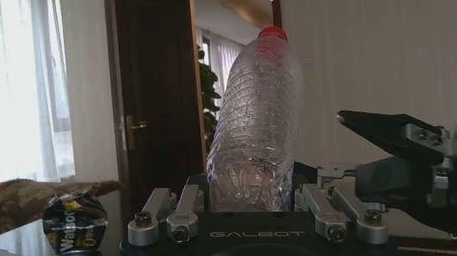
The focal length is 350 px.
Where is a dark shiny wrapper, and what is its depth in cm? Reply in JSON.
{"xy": [74, 218], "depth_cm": 53.1}
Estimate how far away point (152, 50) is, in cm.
257.6
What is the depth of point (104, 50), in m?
2.374
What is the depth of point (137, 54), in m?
2.447
